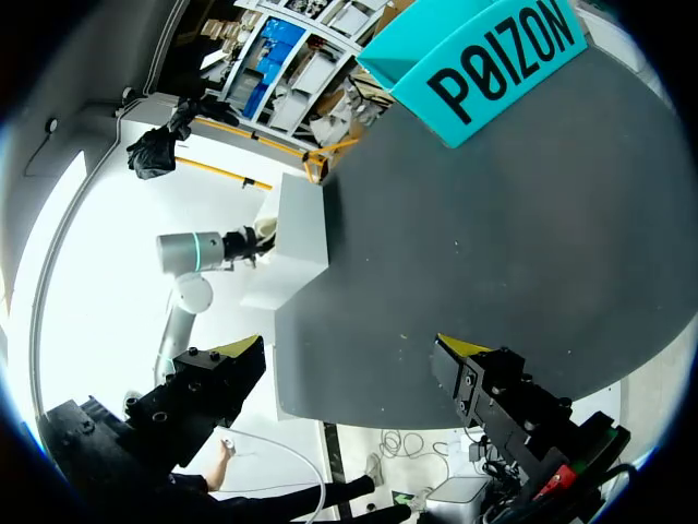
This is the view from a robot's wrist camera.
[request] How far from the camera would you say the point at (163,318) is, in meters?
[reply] 1.097 meters
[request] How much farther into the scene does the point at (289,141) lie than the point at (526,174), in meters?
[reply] 1.939 meters
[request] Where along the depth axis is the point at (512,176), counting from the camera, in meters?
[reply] 0.239 meters
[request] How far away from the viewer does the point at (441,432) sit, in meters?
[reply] 0.858 meters
